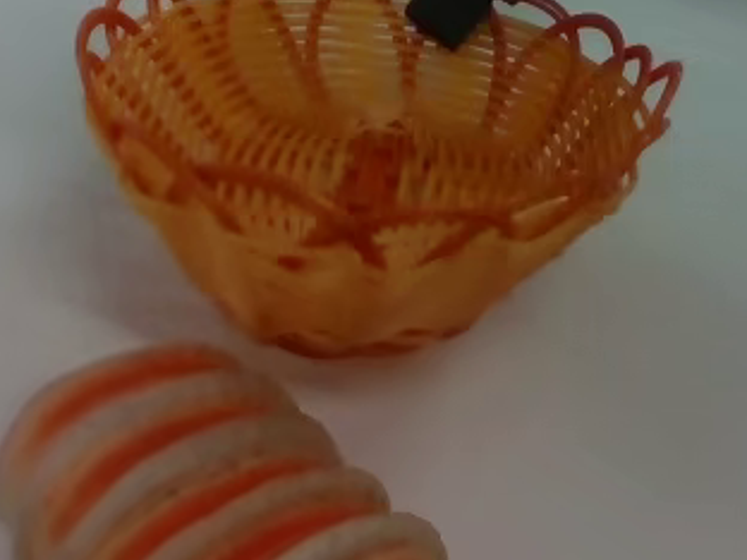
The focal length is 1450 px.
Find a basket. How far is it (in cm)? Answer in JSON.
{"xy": [357, 266], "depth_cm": 29.5}
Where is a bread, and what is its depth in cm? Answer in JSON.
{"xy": [231, 527], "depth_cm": 24.7}
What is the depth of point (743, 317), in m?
0.367
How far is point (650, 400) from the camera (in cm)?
33.5
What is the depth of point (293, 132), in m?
0.394
